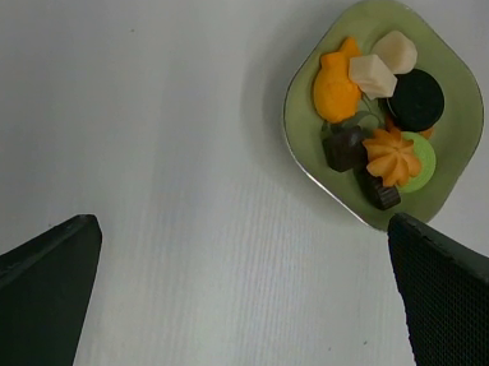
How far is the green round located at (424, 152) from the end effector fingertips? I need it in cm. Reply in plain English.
Straight-line range from the fingertips to the green round located at (424, 152): 25.1cm.
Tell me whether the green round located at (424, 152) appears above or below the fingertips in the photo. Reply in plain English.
In the photo, the green round located at (424, 152) is above the fingertips.
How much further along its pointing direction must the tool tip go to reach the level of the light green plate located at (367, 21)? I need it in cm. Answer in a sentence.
Along where the gripper points, the separation between its tips and the light green plate located at (367, 21) is 21.9cm.
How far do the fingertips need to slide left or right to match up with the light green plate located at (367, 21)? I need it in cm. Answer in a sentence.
I need to move sideways to line up with the light green plate located at (367, 21), and the move is 8.8cm to the right.
